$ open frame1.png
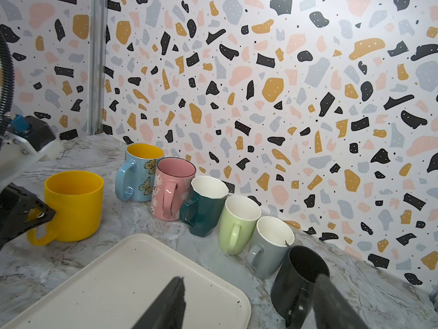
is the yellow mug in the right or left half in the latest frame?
Left.
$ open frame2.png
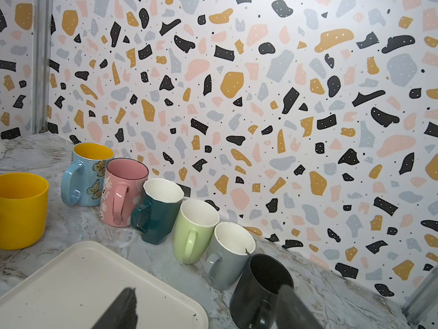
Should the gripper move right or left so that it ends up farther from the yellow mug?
Right.
